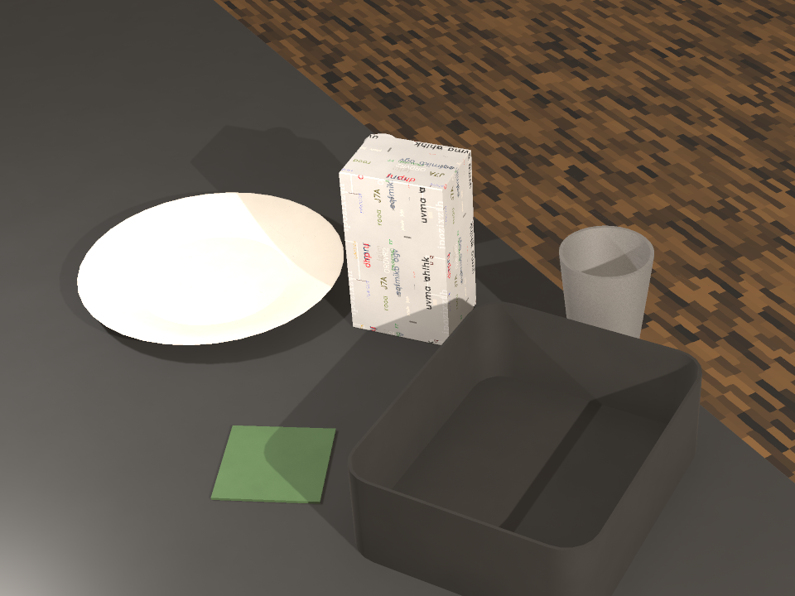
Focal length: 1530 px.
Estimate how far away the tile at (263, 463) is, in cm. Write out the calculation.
True size ≈ 8.6 cm
Opposite edges: (221, 462), (327, 466)
Size in pixels = √((327 - 221)² + (466 - 462)²) = 106 px
Depth = focal length · true size / size in pixels = 1530 · 8.6 / 106 = 124.1 cm
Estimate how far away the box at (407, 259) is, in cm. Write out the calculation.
True size ≈ 17.6 cm
Opposite edges: (404, 139), (410, 338)
Size in pixels = √((410 - 404)² + (338 - 139)²) = 199 px
Depth = focal length · true size / size in pixels = 1530 · 17.6 / 199 = 135.3 cm
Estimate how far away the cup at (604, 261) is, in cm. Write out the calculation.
True size ≈ 8.8 cm
Opposite edges: (593, 326), (611, 226)
Size in pixels = √((611 - 593)² + (326 - 226)²) = 102 px
Depth = focal length · true size / size in pixels = 1530 · 8.8 / 102 = 132.0 cm
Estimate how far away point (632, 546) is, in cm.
110.9
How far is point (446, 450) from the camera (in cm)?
122.4
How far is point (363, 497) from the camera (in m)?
1.099
